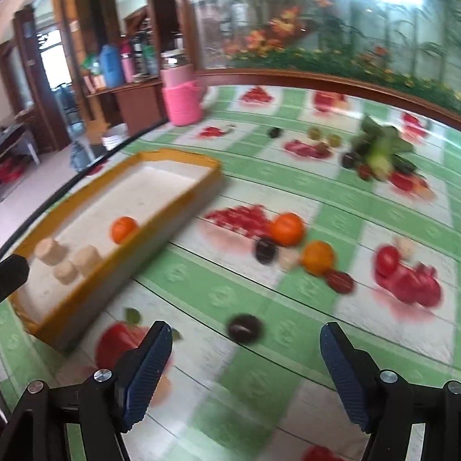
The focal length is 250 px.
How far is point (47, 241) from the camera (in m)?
0.257
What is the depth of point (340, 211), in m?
0.287
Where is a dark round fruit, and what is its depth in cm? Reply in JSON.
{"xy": [244, 328], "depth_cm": 18.9}
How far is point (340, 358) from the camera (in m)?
0.086
